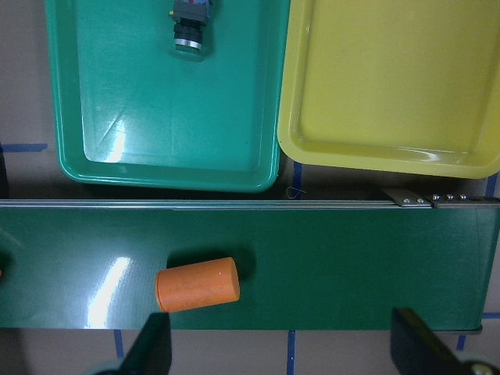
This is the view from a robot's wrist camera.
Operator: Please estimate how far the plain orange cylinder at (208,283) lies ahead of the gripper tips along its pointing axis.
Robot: 0.203 m.
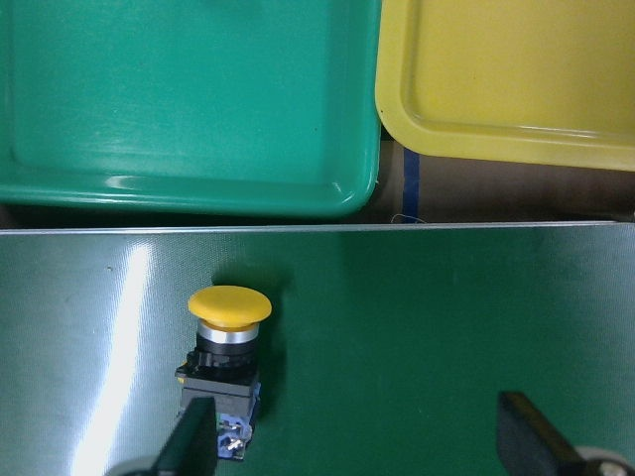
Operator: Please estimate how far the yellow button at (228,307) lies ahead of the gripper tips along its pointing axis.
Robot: 0.054 m.
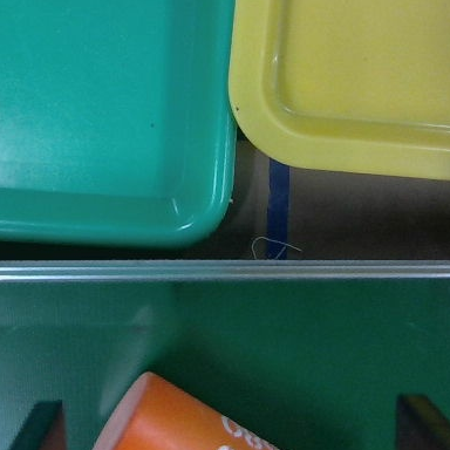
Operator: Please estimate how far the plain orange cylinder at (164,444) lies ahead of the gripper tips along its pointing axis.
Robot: 0.014 m.
